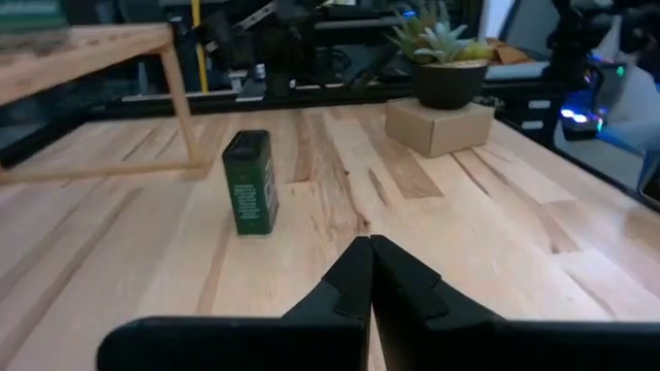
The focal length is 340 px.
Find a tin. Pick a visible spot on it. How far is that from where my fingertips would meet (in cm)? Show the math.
Where the fingertips would meet: pixel (364, 248), depth: about 11.0 cm
Tin: pixel (250, 182), depth: about 28.2 cm
Ahead = object depth - fingertip depth = 28.2 - 11.0 = 17.2 cm
Right of the fingertips: about -8.0 cm
Down from the fingertips: about -2.5 cm
Straight-line distance = sqrt(ahead^2 + right^2 + down^2) = sqrt(17.2^2 + (-8.0)^2 + (-2.5)^2) = 19.1 cm
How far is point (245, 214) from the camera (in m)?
0.30
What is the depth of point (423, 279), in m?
0.07
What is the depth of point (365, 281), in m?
0.07
